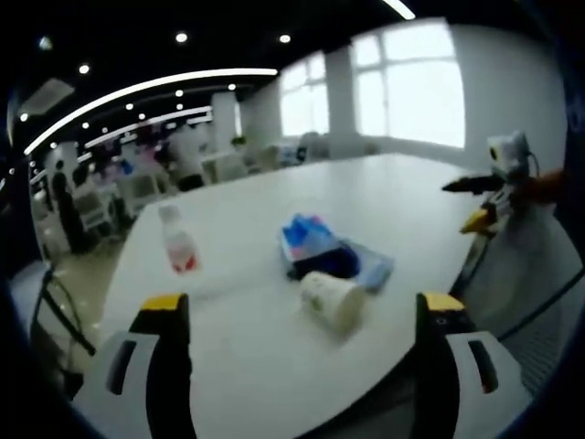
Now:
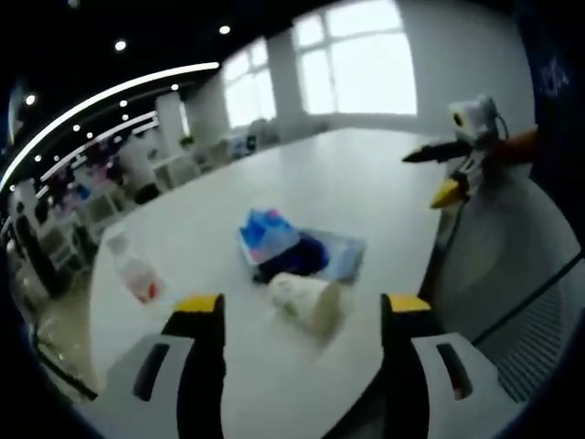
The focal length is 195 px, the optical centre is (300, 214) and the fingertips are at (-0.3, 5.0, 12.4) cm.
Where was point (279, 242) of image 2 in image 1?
[319, 245]
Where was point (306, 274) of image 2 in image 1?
[338, 277]
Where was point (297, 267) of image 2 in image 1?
[330, 269]
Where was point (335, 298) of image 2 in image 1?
[358, 304]
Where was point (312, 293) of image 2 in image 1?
[339, 292]
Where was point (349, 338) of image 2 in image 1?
[367, 339]
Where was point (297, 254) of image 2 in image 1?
[333, 259]
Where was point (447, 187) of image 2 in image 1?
[476, 215]
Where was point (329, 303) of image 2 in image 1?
[353, 304]
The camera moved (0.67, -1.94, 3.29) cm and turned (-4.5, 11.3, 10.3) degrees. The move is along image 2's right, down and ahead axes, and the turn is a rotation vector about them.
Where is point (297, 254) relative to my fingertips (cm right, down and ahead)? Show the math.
In image 1: (333, 259)
Lens distortion: small
Corrected for the turn = (333, 259) rotated by (4.5, -11.3, -10.3) degrees = (300, 240)
Disparity in y = 240 - 254 = -14 px
Pixels from centre = 240 - 214 = 26 px
Depth = (focal length * move down - pixels from centre * move ahead) / disparity = (195 * (-1.94) - 26 * 3.29) / (-14) = (-378.3 - 85.54) / (-14) = -463.84 / (-14) = 33.1 cm
Right of the camera = (x - centre x) * depth / focal length = (297 - 300) * 33.1 / 195 = -0.5 cm
Down from the camera = (y - centre y) * depth / focal length = (254 - 214) * 33.1 / 195 = 6.8 cm
Offset = (right, down, depth) - fingertips = (-0.5, 6.8, 33.1) - (-0.3, 5.0, 12.4) = (-0.2, 1.8, 20.7) cm
Would the fingertips close on that exact spot? no
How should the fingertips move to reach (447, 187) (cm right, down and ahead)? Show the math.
In image 1: (476, 215)
Lens distortion: too large to triangulate
Estimated depth ~ 20.3 cm
Right of the camera ~ 19.5 cm
Down from the camera ~ -3.6 cm
Offset = (right, down, depth) - fingertips = (19.5, -3.6, 20.3) - (-0.3, 5.0, 12.4) = (19.8, -8.6, 7.9) cm
Would the fingertips close on that exact spot? no
